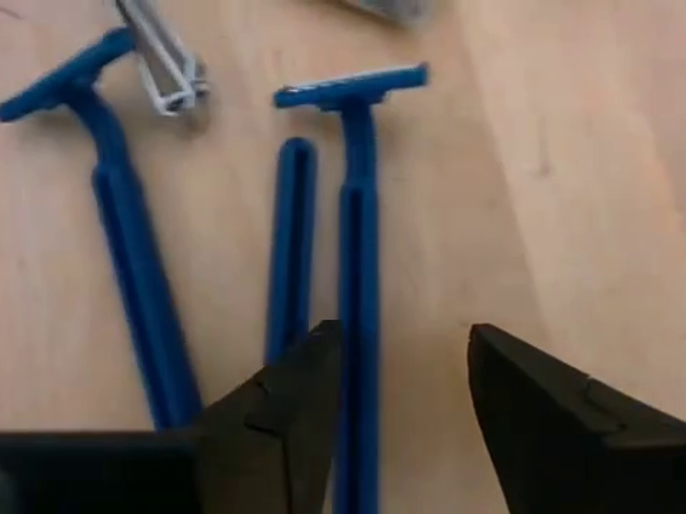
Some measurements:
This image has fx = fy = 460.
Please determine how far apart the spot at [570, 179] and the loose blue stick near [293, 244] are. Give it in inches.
Roughly 3.2 in.

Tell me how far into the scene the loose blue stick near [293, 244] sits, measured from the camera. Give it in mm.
Depth: 121 mm.

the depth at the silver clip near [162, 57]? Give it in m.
I'd say 0.126 m.

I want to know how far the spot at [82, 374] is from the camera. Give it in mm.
117 mm from the camera.

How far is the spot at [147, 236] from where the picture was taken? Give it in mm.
I'd say 120 mm.

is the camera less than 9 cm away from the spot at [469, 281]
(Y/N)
N.

